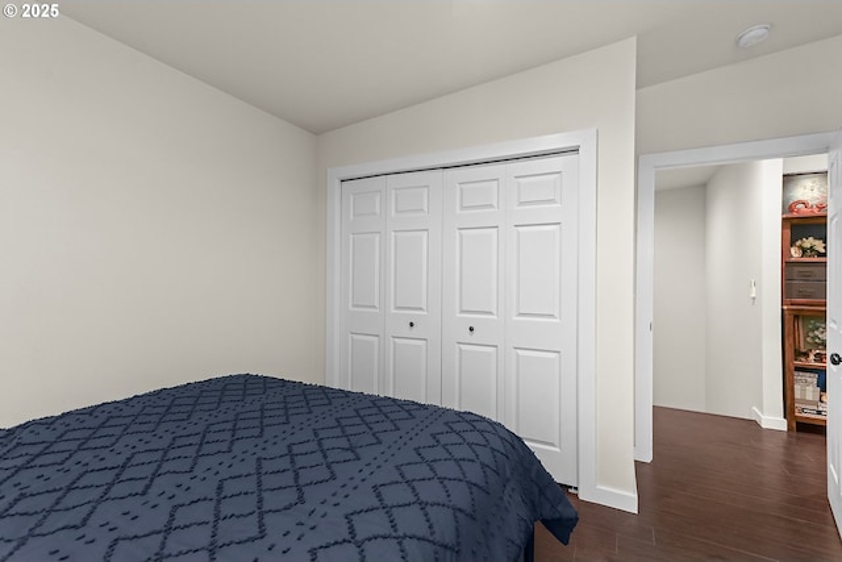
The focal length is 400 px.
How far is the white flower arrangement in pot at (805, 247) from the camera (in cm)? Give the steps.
Edge pixels: (790, 248), (826, 247)
Actual size ≈ 33.3 cm
Size in the image = √((826 - 790)² + (248 - 247)²) = 36 px
Distance from the camera = focal length × actual size / size in the image = 400 × 33.3 / 36 = 370.0 cm
